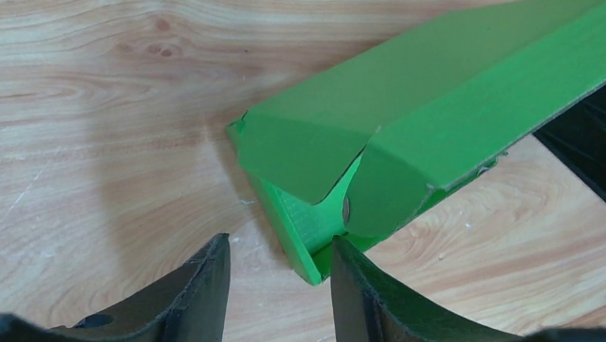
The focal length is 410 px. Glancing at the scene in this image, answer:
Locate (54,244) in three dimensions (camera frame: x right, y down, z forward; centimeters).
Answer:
(-10.1, 3.0, 15.7)

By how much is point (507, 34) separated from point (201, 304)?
0.12 metres

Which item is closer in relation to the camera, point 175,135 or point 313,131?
point 313,131

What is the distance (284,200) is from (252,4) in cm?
9.2

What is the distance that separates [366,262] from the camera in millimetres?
115

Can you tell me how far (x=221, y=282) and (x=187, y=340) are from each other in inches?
1.72

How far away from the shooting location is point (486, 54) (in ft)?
0.41

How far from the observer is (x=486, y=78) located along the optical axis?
0.364ft

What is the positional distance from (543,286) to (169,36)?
0.29m

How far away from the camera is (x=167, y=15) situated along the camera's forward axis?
173 millimetres

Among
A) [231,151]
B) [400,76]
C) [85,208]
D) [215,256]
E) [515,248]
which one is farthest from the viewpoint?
[515,248]

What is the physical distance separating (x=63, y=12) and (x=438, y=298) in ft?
0.79

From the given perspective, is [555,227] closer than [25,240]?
No

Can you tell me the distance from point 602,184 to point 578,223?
0.488ft

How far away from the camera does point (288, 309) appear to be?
203 mm

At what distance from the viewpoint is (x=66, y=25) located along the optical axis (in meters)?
0.16

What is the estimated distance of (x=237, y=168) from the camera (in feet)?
0.62

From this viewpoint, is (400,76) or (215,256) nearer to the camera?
(215,256)

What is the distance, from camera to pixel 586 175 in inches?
7.04

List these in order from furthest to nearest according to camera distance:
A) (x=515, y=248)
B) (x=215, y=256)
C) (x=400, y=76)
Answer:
(x=515, y=248), (x=400, y=76), (x=215, y=256)

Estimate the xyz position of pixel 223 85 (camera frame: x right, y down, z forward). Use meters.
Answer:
(-0.036, -0.039, 0.185)

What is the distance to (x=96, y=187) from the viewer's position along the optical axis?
6.43 inches

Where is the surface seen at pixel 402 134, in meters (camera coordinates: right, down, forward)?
(0.024, -0.009, 0.101)
